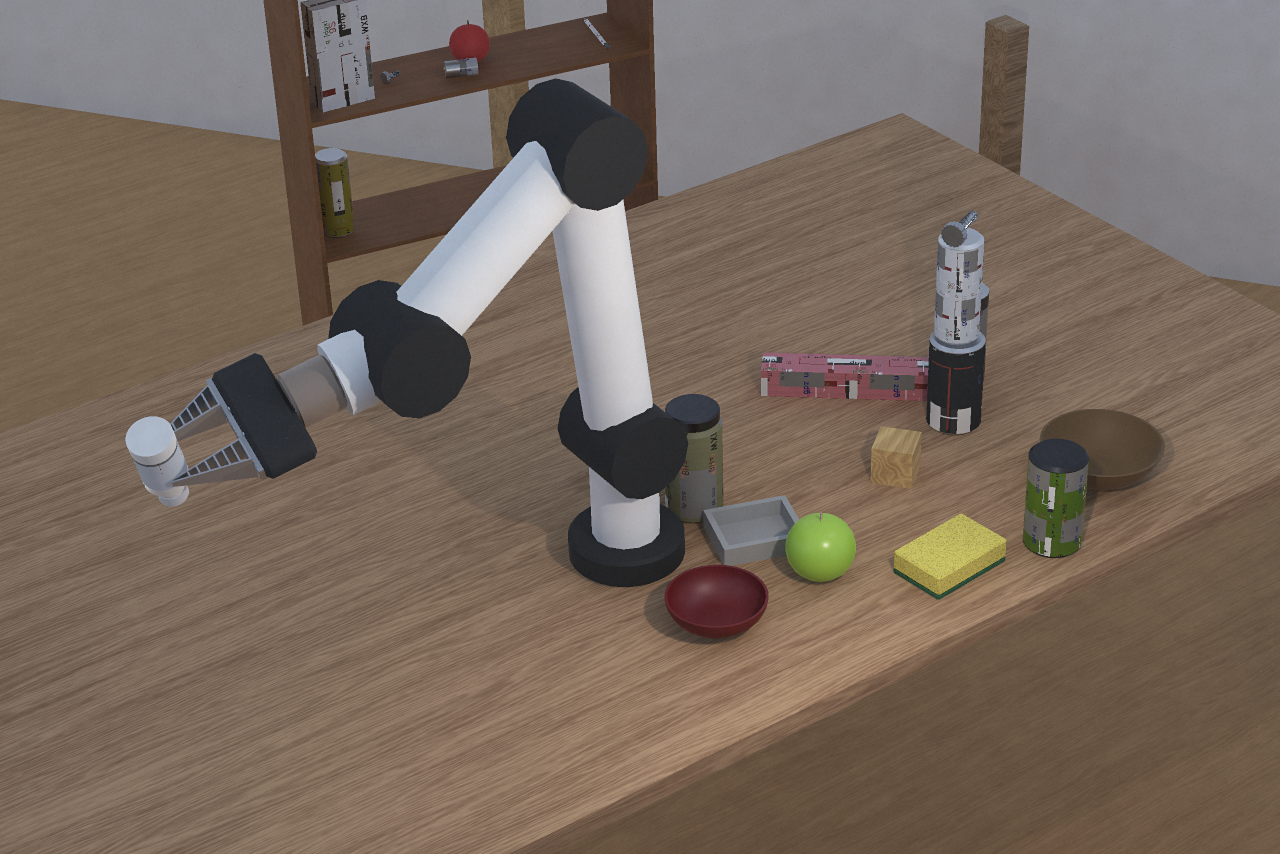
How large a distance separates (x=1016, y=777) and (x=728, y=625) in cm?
131.5

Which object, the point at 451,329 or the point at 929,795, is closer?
the point at 451,329

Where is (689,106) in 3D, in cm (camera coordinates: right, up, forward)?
(10.6, 68.8, 525.4)

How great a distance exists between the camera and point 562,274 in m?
2.528

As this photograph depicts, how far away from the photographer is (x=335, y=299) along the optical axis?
5058 mm

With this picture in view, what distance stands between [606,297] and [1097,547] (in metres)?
0.651

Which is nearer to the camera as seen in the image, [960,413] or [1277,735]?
[960,413]

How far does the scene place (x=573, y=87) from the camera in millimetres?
2459

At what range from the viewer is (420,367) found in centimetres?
235.6

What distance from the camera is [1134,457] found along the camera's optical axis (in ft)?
9.434

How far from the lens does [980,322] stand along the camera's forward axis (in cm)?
297.6

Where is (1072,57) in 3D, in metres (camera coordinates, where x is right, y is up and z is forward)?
(0.864, 0.738, 4.885)

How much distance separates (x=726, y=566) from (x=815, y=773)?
1187 mm

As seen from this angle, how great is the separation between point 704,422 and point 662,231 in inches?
28.14

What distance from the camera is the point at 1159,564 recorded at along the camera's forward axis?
4.214 m

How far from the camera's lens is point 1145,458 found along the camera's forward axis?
2861 mm

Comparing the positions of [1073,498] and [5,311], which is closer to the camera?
[1073,498]
